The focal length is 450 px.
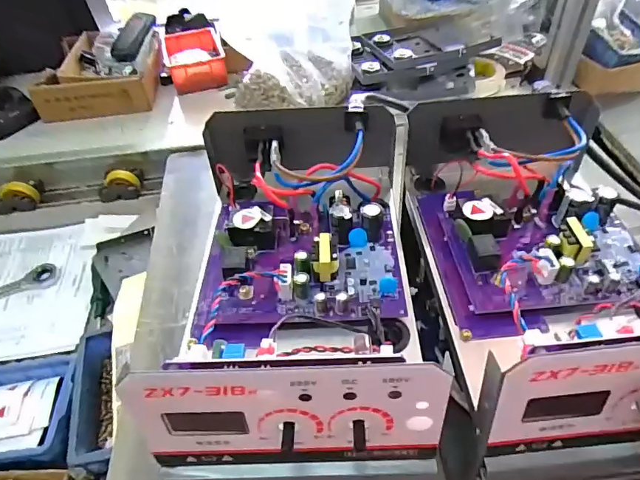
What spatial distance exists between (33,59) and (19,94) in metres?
0.38

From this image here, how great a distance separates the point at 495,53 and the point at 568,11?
15.1cm

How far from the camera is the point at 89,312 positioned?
555 millimetres

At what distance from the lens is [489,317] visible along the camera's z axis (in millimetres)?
281

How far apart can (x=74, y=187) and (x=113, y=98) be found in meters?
0.16

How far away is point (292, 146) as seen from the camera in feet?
1.24

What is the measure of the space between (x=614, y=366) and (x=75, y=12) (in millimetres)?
974

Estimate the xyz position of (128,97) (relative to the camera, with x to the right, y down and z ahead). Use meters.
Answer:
(-0.304, -0.226, 0.730)

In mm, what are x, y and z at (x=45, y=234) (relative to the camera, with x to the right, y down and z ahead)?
(-392, -8, 658)

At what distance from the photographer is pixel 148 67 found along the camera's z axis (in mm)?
783

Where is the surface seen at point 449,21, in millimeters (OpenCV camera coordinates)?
(235, -394, 813)

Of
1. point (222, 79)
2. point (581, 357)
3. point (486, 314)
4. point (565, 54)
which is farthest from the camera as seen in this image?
point (222, 79)

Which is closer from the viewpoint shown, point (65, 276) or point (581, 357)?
point (581, 357)

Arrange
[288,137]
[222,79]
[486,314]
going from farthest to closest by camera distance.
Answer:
[222,79]
[288,137]
[486,314]

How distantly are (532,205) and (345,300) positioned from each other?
0.529 ft

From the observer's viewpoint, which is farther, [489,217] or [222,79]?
[222,79]

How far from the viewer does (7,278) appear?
0.61 meters

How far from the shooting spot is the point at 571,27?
62.5 cm

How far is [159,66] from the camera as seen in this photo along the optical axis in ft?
2.66

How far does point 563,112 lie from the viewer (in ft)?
1.12

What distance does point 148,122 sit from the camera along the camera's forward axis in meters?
0.73

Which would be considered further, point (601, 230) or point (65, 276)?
point (65, 276)

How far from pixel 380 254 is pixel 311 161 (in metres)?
0.12
